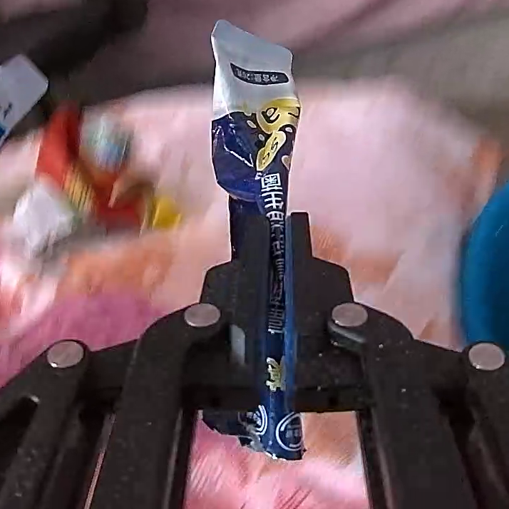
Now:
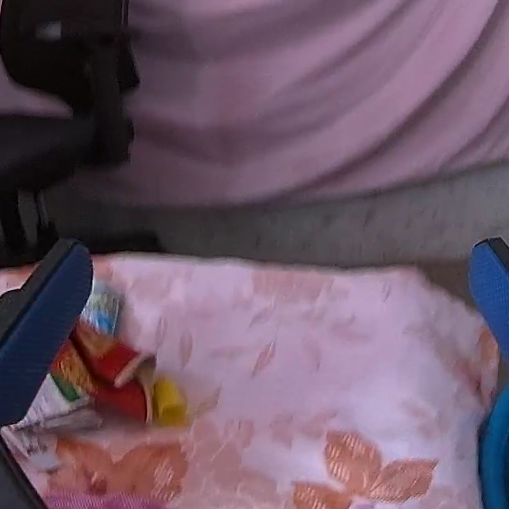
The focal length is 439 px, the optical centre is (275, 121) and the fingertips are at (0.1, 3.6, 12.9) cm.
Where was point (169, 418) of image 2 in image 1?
[163, 225]
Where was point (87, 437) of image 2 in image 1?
[94, 246]
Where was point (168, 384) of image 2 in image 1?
[166, 198]
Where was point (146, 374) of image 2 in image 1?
[147, 192]
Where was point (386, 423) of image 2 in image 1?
[354, 217]
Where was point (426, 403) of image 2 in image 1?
[397, 201]
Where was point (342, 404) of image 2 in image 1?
[316, 204]
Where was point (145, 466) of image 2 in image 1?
[137, 266]
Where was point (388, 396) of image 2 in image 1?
[360, 195]
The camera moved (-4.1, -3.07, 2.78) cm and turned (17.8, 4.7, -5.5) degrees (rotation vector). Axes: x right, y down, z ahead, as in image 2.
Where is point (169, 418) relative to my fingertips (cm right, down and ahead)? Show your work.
Same point in image 1: (163, 225)
Lens distortion: too large to triangulate
Depth by eye ≈ 19.7 cm
Right of the camera ≈ -5.8 cm
Down from the camera ≈ 16.5 cm
From the fingertips = (right, down, depth) − fingertips = (-5.8, 16.5, 19.7) − (0.1, 3.6, 12.9) = (-5.9, 12.9, 6.8) cm
Between the fingers? no
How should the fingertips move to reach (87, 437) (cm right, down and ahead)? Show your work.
Same point in image 1: (94, 246)
Lens distortion: too large to triangulate
Depth by eye ≈ 17.2 cm
Right of the camera ≈ -10.0 cm
Down from the camera ≈ 16.8 cm
From the fingertips = (right, down, depth) − fingertips = (-10.0, 16.8, 17.2) − (0.1, 3.6, 12.9) = (-10.1, 13.2, 4.3) cm
Between the fingers? no
